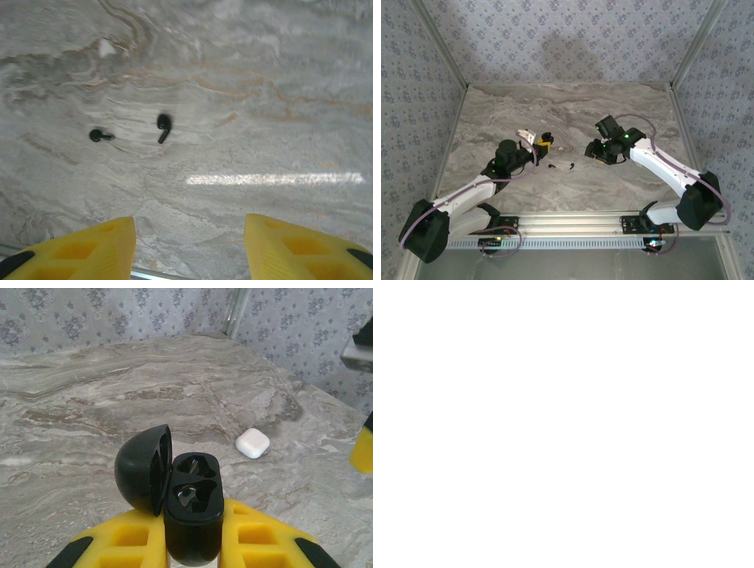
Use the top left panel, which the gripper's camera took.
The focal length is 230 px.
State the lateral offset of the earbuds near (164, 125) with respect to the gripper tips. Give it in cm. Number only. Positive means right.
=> -2.4
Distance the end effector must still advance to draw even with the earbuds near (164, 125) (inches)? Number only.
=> 5.6
